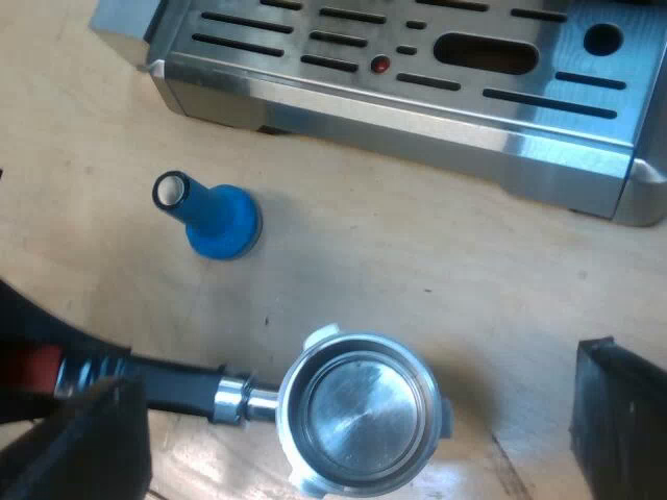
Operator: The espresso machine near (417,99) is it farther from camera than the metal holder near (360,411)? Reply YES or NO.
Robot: YES.
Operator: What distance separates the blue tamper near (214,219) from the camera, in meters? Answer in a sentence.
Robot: Looking through the camera, the blue tamper near (214,219) is about 0.390 meters away.
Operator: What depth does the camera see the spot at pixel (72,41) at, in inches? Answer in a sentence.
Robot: Looking through the camera, the spot at pixel (72,41) is about 20.4 inches away.
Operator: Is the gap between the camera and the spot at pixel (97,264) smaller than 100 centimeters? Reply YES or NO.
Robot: YES.
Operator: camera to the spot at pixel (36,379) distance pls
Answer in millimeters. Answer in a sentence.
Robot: From the viewpoint of this photo, the spot at pixel (36,379) is 269 millimeters away.
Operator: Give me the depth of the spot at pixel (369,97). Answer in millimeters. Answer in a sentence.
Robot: Looking through the camera, the spot at pixel (369,97) is about 355 millimeters away.
